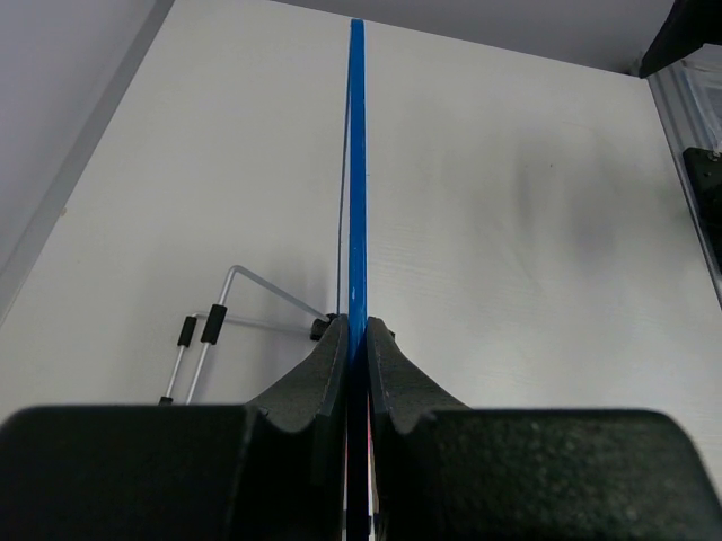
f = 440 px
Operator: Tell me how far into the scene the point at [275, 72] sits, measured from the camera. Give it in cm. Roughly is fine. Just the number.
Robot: 56
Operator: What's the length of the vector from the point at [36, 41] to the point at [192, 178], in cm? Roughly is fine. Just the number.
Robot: 18
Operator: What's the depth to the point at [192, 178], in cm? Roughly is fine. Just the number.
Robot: 47
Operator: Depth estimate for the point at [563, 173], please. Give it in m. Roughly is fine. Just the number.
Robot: 0.55
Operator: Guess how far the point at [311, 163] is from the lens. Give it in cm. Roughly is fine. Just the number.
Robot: 50
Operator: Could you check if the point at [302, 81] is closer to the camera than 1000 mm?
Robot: Yes.
